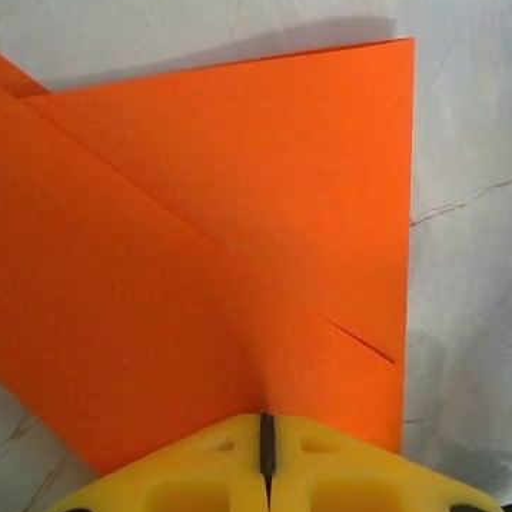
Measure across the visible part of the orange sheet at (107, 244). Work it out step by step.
Physical size: about 4.8 cm
Endpoints: (85, 457), (125, 83)
Size in pixels = sqrt((125 - 85)^2 + (457 - 83)^2) = 376 px
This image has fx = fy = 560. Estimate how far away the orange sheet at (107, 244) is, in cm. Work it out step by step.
Depth = focal length * physical size / size in pixels = 560 * 4.8 / 376 = 7.1 cm
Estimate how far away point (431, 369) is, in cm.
12.8
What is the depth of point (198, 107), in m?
0.07
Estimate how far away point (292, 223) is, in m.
0.09
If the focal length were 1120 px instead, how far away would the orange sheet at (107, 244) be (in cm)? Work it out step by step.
Depth = focal length * physical size / size in pixels = 1120 * 4.8 / 376 = 14.3 cm
